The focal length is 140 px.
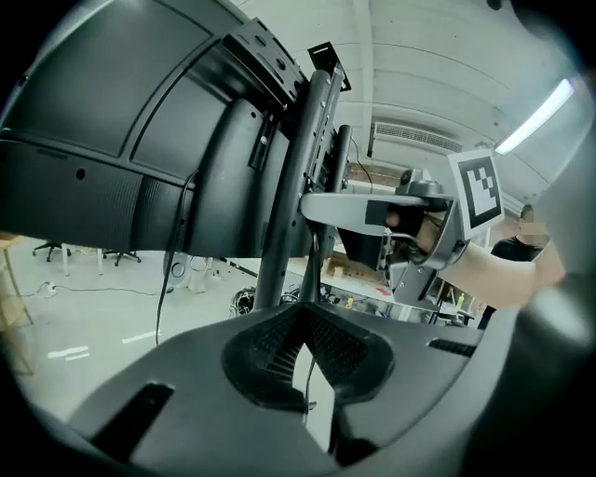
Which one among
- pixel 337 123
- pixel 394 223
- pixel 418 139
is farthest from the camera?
pixel 337 123

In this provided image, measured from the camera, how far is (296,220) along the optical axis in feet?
0.840

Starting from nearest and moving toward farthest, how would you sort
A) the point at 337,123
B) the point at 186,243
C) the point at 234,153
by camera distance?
the point at 186,243 < the point at 234,153 < the point at 337,123

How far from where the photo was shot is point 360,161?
2.258m

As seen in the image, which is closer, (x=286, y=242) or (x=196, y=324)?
(x=286, y=242)

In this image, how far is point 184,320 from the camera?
3.281 ft

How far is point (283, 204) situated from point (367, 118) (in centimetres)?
206.8

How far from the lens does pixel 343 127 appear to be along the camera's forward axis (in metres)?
0.428

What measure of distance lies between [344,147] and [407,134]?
1873 mm

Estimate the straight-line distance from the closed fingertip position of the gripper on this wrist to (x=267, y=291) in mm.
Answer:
157

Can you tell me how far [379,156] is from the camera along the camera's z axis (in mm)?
1982

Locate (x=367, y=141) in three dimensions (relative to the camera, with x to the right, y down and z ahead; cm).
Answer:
(99.8, -145.8, 186.3)

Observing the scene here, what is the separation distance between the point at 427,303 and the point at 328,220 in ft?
0.421

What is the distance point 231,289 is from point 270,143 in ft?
7.311

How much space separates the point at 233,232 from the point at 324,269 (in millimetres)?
1579

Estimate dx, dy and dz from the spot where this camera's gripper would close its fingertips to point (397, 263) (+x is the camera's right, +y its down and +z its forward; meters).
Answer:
(0.076, -0.027, 0.002)

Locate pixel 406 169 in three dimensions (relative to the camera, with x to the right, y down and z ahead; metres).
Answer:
(1.720, -1.090, 1.928)

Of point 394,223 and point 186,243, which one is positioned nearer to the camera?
point 394,223

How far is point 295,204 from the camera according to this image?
0.245 metres

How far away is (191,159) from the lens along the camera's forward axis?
0.181 meters

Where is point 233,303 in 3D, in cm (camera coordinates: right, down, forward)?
(-74.3, 73.3, 131.7)

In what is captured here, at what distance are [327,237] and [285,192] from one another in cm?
23.7

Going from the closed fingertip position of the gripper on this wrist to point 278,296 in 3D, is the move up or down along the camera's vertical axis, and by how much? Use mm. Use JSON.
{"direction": "down", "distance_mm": 65}

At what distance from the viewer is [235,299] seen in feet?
4.345

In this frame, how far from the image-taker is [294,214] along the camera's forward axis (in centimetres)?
24.7

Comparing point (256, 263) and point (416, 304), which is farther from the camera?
point (256, 263)

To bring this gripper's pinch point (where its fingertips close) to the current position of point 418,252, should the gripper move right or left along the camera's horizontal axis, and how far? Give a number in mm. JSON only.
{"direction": "right", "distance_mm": 87}
